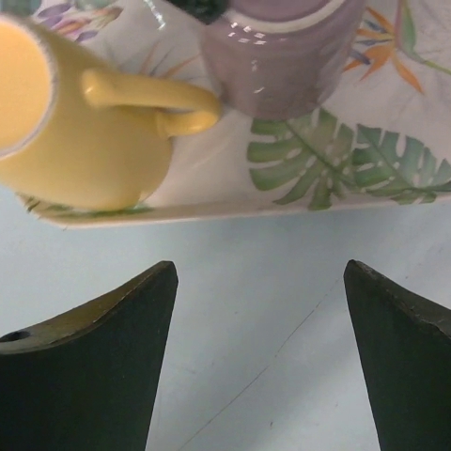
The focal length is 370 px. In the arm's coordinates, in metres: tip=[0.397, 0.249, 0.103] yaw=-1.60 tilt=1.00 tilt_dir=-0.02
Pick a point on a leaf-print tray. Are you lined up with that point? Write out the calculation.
Leaf-print tray: at (410, 131)
Where the gripper would land if it went straight down: (263, 268)
Gap right in the picture ~ 0.094 m
Gap up in the picture ~ 0.086 m
Picture right, in the arm's axes = (cos(yaw), sin(yaw)) = (cos(-1.60), sin(-1.60)) = (-0.029, -1.000)
Picture up, in the arm's axes = (-sin(yaw), cos(yaw)) = (1.000, -0.029)
Move = gap right * picture right + gap up * picture up = 0.094 * (-0.029, -1.000) + 0.086 * (1.000, -0.029) = (0.083, -0.096) m
Target = tip + move = (0.397, 0.249) + (0.083, -0.096) = (0.480, 0.153) m
Length of the move = sqrt(0.083**2 + (-0.096)**2) = 0.127 m
Lined up (within 0.02 m)? 0.127 >= 0.02, so no
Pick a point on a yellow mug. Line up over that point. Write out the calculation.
Yellow mug: at (69, 131)
Where the gripper would land if it went straight down: (263, 268)
Gap right in the picture ~ -0.074 m
Gap up in the picture ~ 0.053 m
Picture right, in the arm's axes = (cos(yaw), sin(yaw)) = (cos(-1.60), sin(-1.60)) = (-0.029, -1.000)
Picture up, in the arm's axes = (-sin(yaw), cos(yaw)) = (1.000, -0.029)
Move = gap right * picture right + gap up * picture up = -0.074 * (-0.029, -1.000) + 0.053 * (1.000, -0.029) = (0.055, 0.072) m
Target = tip + move = (0.397, 0.249) + (0.055, 0.072) = (0.452, 0.321) m
Length of the move = sqrt(0.055**2 + 0.072**2) = 0.091 m
Lined up to begin with (within 0.02 m)? 0.091 >= 0.02, so no
